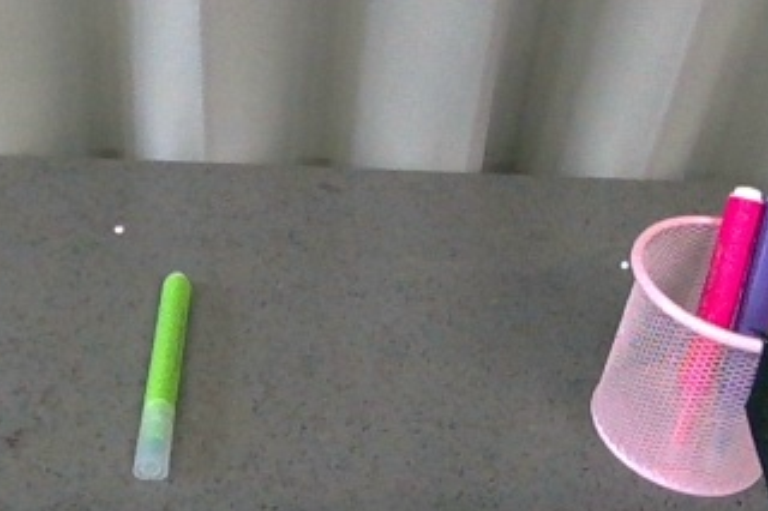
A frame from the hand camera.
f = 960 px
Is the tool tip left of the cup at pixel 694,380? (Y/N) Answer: Y
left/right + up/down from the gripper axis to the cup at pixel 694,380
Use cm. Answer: right by 17.1 / down by 20.9
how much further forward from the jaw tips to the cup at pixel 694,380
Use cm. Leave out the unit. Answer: 22.5
